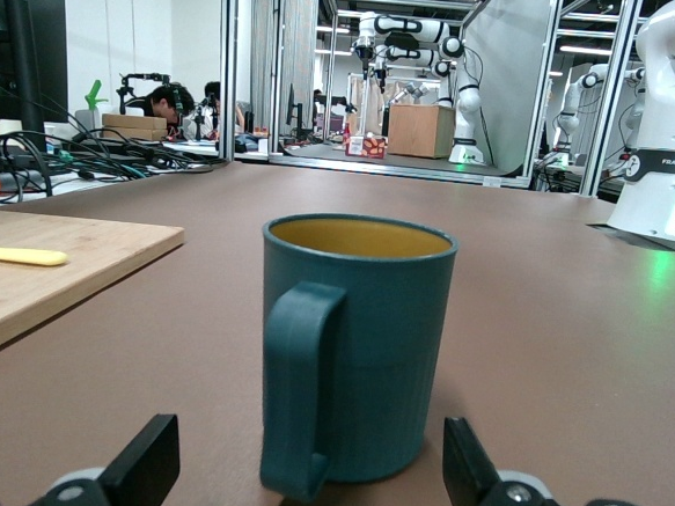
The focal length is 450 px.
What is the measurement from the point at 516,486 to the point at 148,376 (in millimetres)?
196

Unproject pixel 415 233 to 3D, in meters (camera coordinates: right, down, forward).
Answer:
(0.037, -0.009, 0.212)

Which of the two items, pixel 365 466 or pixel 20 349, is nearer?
pixel 365 466

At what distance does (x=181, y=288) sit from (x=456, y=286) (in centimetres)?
25.0

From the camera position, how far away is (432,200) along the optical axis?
3.348ft

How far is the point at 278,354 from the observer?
0.138 meters

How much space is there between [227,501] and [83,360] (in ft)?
0.441

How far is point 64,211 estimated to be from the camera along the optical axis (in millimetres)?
608

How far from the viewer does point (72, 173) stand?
3.066ft

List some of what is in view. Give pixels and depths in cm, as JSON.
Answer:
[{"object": "board", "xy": [72, 262], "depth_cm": 36.1}, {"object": "cup", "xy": [361, 343], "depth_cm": 15.7}]

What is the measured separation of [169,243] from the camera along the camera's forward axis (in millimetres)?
463

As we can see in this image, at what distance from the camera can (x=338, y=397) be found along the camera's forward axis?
0.164m

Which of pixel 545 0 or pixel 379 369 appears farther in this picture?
pixel 545 0

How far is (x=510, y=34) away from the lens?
8.061 ft

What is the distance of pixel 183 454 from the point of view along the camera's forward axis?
18.5 cm

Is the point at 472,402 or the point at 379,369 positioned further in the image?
the point at 472,402

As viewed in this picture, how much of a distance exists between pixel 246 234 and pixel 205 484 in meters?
0.418

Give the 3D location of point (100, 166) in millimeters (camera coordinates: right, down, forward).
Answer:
(-514, -188, 971)
